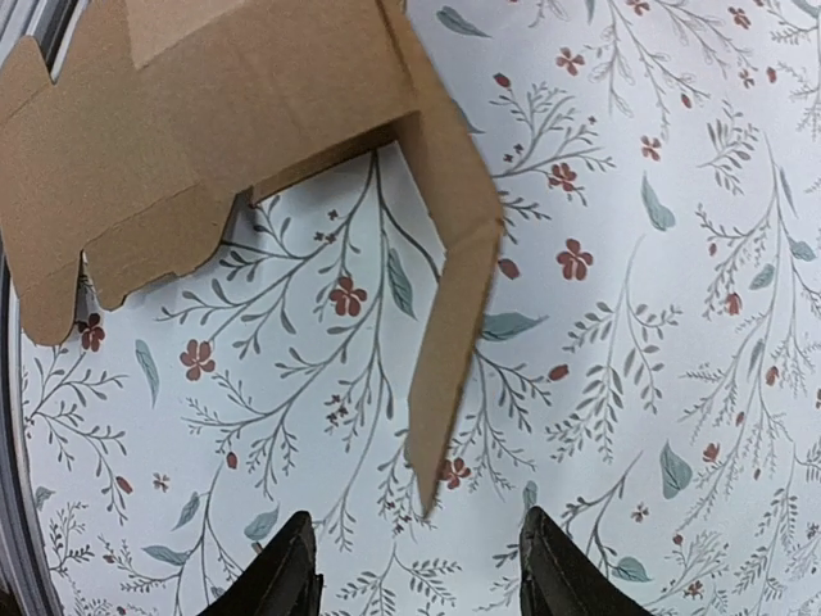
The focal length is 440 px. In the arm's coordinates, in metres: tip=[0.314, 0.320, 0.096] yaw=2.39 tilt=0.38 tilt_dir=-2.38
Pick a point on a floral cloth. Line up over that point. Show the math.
Floral cloth: pixel (643, 397)
Going straight down, the gripper lands at: (411, 423)
Gap right in the picture ~ 0.107 m
Gap up in the picture ~ 0.004 m
Picture right, in the arm's axes = (cos(yaw), sin(yaw)) = (cos(2.39), sin(2.39)) = (-0.731, 0.683)
Picture up, in the arm's axes = (-sin(yaw), cos(yaw)) = (-0.683, -0.731)
Move = gap right * picture right + gap up * picture up = 0.107 * (-0.731, 0.683) + 0.004 * (-0.683, -0.731) = (-0.081, 0.070) m
Goal = tip + move = (0.314, 0.320) + (-0.081, 0.070) = (0.233, 0.390) m
Distance to move = sqrt((-0.081)**2 + 0.070**2) = 0.107 m
Lined up before moving (within 0.02 m)? 0.107 >= 0.02, so no
